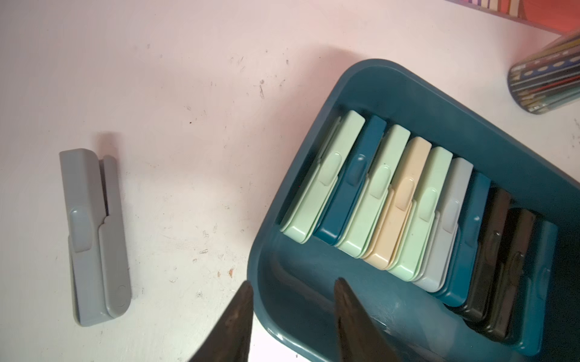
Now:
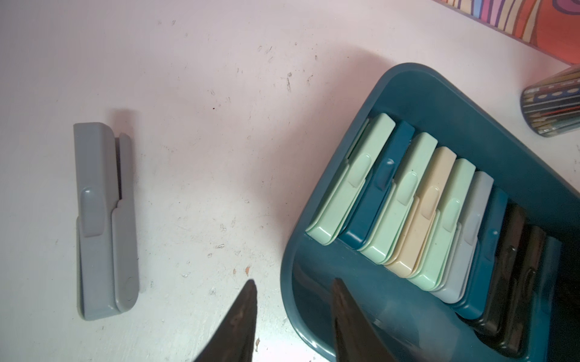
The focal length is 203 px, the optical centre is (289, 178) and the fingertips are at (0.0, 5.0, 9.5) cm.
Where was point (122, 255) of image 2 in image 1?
[112, 266]
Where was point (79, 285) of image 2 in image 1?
[74, 296]
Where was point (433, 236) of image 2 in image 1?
[409, 227]
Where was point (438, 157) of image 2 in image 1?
[412, 148]
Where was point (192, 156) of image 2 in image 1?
[173, 169]
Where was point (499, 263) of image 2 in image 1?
[483, 249]
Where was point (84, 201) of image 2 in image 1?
[72, 221]
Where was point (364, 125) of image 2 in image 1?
[335, 124]
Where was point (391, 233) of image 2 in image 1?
[366, 226]
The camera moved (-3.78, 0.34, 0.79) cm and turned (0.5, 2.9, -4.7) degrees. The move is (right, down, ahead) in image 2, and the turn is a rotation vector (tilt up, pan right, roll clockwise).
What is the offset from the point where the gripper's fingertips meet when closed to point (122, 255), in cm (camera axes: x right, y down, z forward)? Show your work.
Same point in image 1: (112, 266)
Lens distortion: small
Without the rotation = (112, 266) rotated by (-0.5, -2.9, 4.7) degrees = (85, 256)
Parallax in x = 85 - 122 = -37 px
Pixels from centre = 85 - 289 = -204 px
Depth = (focal length * move right - pixels from centre * move ahead) / parallax = (203 * (-3.78) - (-204) * 0.79) / (-37) = (-767.34 - (-161.16)) / (-37) = -606.18 / (-37) = 16.4 cm
Right of the camera ~ -13.5 cm
Down from the camera ~ 5.9 cm
From the fingertips = (right, down, depth) - fingertips = (-13.5, 5.9, 16.4) - (0.0, 5.0, 9.5) = (-13.5, 0.9, 6.9) cm
Between the fingers? no
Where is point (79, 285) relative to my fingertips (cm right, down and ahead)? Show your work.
Same point in image 1: (74, 296)
Lens distortion: small
Without the rotation = (74, 296) rotated by (-0.5, -2.9, 4.7) degrees = (40, 286)
Parallax in x = 40 - 79 = -39 px
Pixels from centre = 40 - 289 = -249 px
Depth = (focal length * move right - pixels from centre * move ahead) / parallax = (203 * (-3.78) - (-249) * 0.79) / (-39) = (-767.34 - (-196.71)) / (-39) = -570.63 / (-39) = 14.6 cm
Right of the camera ~ -15.2 cm
Down from the camera ~ 7.3 cm
From the fingertips = (right, down, depth) - fingertips = (-15.2, 7.3, 14.6) - (0.0, 5.0, 9.5) = (-15.2, 2.3, 5.1) cm
Between the fingers? no
